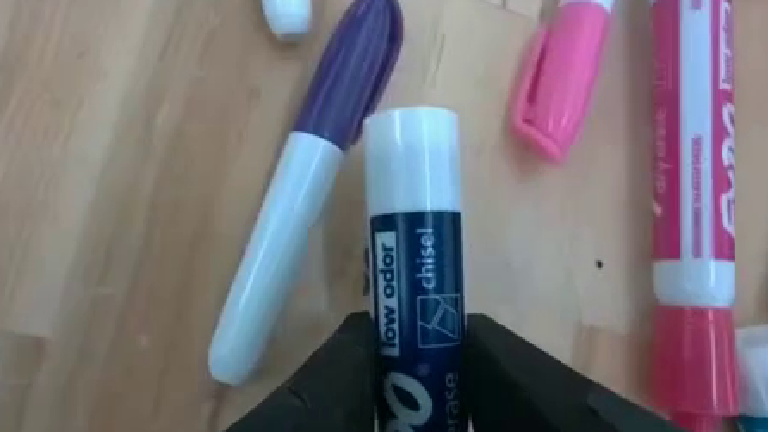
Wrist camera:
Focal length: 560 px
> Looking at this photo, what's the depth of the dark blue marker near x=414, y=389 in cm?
9.2
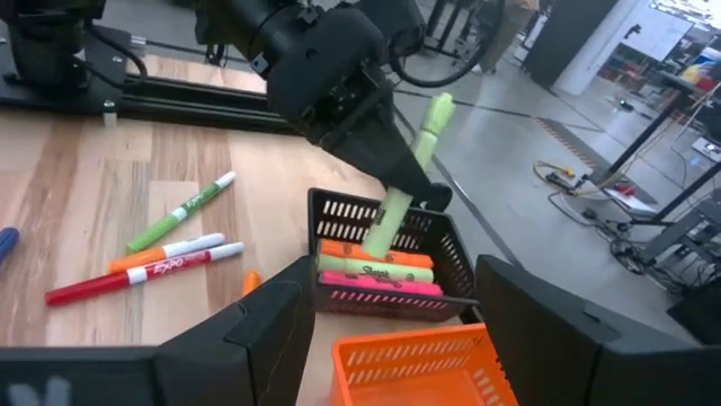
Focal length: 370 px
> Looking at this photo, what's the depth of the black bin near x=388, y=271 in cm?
34.4
